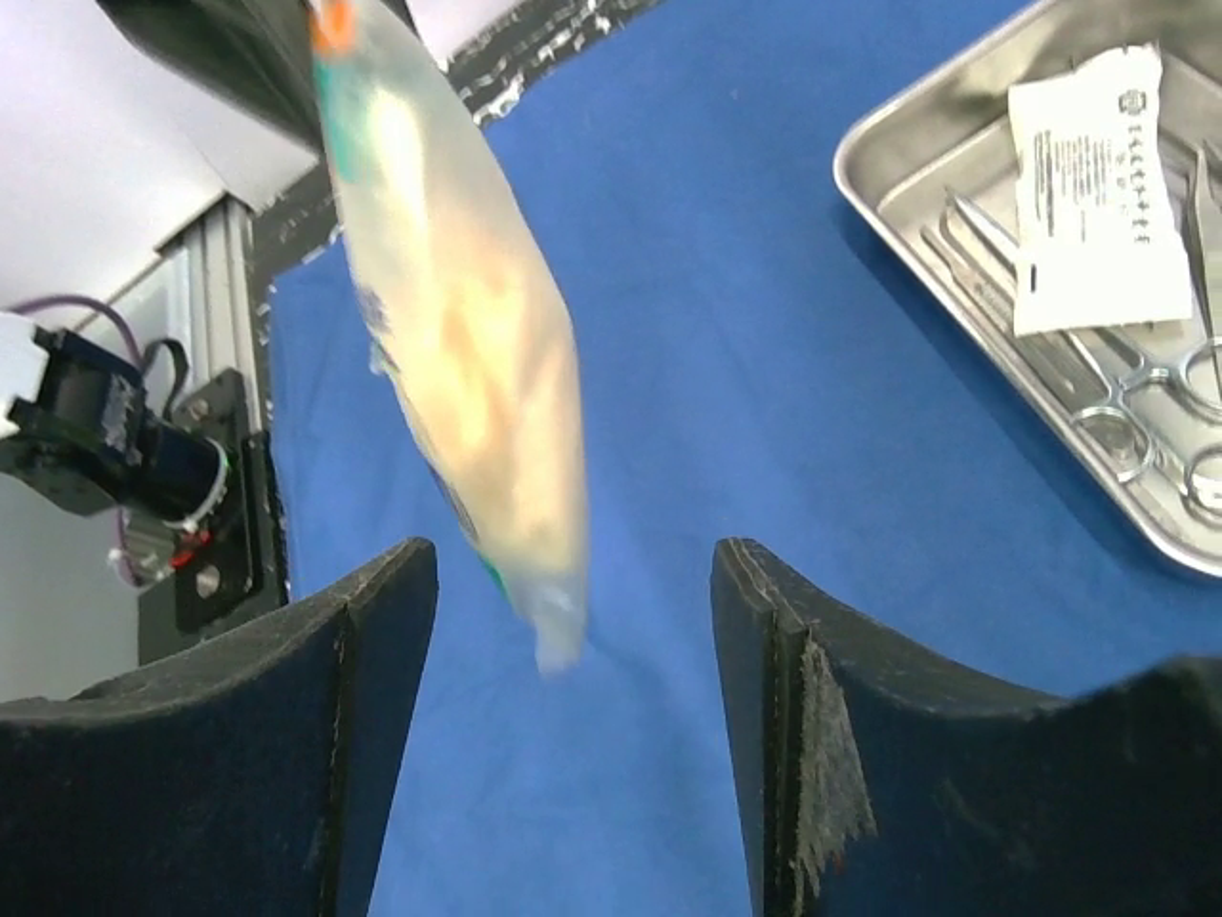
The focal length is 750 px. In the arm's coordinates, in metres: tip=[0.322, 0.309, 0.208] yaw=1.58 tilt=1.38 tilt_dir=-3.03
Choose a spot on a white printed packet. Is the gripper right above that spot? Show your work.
White printed packet: pixel (1100, 247)
Where the gripper would land: (571, 550)
Gap right in the picture ~ 0.148 m
Gap up in the picture ~ 0.156 m
Picture right, in the arm's axes = (cos(yaw), sin(yaw)) = (cos(1.58), sin(1.58)) = (-0.009, 1.000)
Picture up, in the arm's axes = (-sin(yaw), cos(yaw)) = (-1.000, -0.009)
Move = gap right * picture right + gap up * picture up = 0.148 * (-0.009, 1.000) + 0.156 * (-1.000, -0.009) = (-0.157, 0.147) m
Target = tip + move = (0.322, 0.309) + (-0.157, 0.147) = (0.165, 0.456) m
Length of the move = sqrt((-0.157)**2 + 0.147**2) = 0.215 m
Lined up (within 0.02 m)? 0.215 >= 0.02, so no
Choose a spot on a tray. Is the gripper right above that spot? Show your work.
Tray: pixel (940, 138)
Where the gripper would land: (571, 550)
Gap right in the picture ~ 0.105 m
Gap up in the picture ~ 0.240 m
Picture right, in the arm's axes = (cos(yaw), sin(yaw)) = (cos(1.58), sin(1.58)) = (-0.009, 1.000)
Picture up, in the arm's axes = (-sin(yaw), cos(yaw)) = (-1.000, -0.009)
Move = gap right * picture right + gap up * picture up = 0.105 * (-0.009, 1.000) + 0.240 * (-1.000, -0.009) = (-0.241, 0.103) m
Target = tip + move = (0.322, 0.309) + (-0.241, 0.103) = (0.081, 0.412) m
Length of the move = sqrt((-0.241)**2 + 0.103**2) = 0.262 m
Lined up (within 0.02 m)? 0.262 >= 0.02, so no
